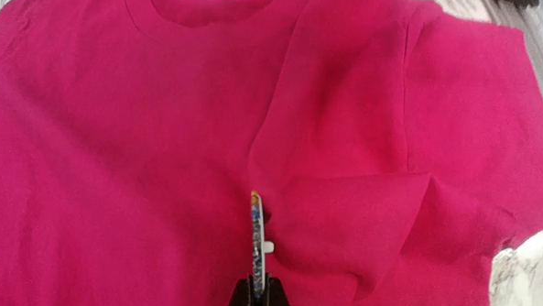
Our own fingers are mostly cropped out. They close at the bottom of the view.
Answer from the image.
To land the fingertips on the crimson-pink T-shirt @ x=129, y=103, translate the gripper 0.078 meters to the left, 0.029 meters up and 0.104 meters forward.
